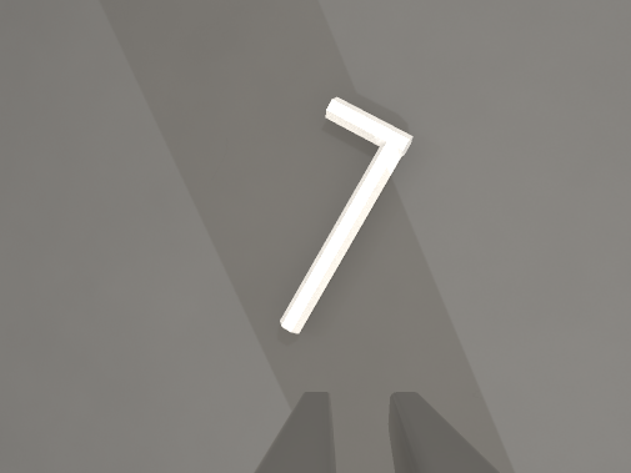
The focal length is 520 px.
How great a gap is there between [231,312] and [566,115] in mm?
149

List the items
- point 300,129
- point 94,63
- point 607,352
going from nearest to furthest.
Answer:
point 607,352 < point 300,129 < point 94,63

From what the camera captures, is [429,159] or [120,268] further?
[120,268]

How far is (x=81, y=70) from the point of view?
23.9 cm

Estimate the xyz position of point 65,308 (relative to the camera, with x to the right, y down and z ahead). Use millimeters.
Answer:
(-113, 33, 237)

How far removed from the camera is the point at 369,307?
20.4 cm

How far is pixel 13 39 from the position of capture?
24.9 centimetres

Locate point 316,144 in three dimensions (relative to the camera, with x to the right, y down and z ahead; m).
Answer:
(0.001, -0.037, 0.211)

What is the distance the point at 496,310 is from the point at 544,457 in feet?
0.178

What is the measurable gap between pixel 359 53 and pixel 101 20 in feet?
0.395

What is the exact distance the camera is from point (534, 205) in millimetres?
191

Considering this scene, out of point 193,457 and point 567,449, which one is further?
point 193,457

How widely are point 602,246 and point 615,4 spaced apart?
0.284ft

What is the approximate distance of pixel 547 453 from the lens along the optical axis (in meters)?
0.186

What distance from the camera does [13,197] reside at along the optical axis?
0.806ft

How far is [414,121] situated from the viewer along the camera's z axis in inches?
7.96

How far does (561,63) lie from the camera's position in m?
0.190
